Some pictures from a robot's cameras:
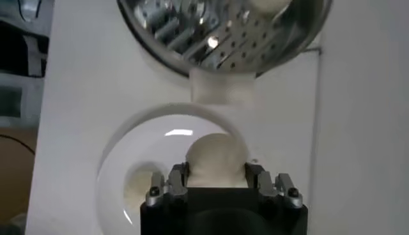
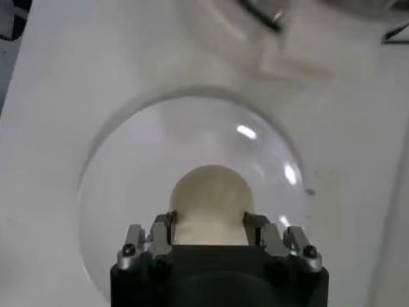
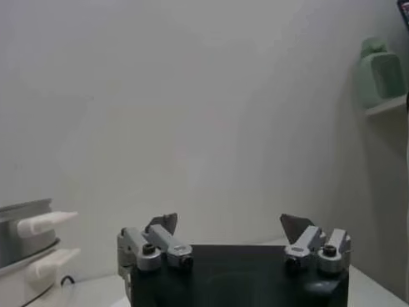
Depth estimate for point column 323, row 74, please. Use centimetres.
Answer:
74.6 centimeters
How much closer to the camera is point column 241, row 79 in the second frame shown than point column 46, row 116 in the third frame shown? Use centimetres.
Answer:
31.8 centimeters
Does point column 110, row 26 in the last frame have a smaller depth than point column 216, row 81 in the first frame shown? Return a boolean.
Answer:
false
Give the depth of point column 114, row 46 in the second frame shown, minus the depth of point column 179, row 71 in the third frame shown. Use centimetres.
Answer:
-36.3 centimeters
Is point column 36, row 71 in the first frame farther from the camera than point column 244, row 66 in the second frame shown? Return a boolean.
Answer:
true
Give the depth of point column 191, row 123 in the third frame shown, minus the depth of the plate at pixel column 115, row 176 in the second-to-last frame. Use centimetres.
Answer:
36.9 centimeters
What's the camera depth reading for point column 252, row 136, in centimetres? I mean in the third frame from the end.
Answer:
47.4 centimeters
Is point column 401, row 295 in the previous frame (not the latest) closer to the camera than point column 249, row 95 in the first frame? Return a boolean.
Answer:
false
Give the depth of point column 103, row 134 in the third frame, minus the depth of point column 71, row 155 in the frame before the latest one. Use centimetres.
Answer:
36.2 centimeters
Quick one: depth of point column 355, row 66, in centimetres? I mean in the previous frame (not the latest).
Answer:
21.7 centimeters
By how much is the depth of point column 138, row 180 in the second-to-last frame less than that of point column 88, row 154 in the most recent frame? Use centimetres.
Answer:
35.0 centimeters
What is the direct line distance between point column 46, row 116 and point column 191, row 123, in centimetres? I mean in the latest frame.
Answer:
36.4 centimeters
